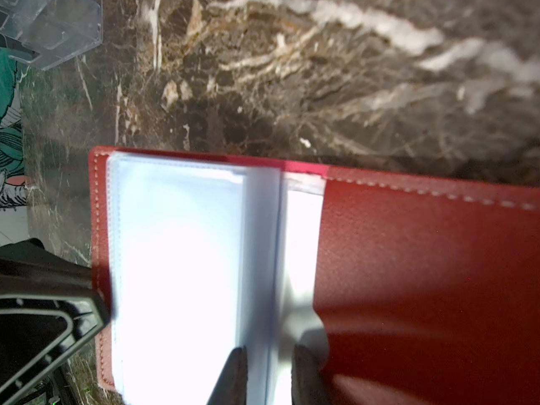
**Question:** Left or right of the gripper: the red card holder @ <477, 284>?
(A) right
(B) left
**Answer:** A

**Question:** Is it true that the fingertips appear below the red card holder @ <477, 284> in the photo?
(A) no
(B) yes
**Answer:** B

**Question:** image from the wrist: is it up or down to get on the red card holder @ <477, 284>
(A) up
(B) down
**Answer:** A

